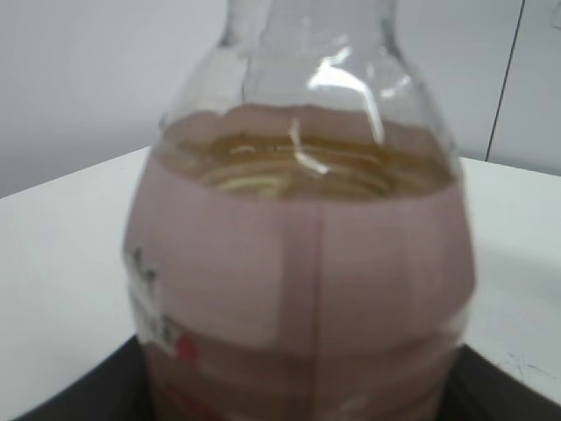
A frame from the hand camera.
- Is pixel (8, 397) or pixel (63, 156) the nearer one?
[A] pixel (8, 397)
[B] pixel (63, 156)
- A
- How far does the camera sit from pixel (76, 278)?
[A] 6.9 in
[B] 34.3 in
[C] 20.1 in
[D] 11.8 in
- D
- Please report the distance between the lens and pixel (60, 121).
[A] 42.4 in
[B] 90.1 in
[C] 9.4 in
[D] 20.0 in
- D
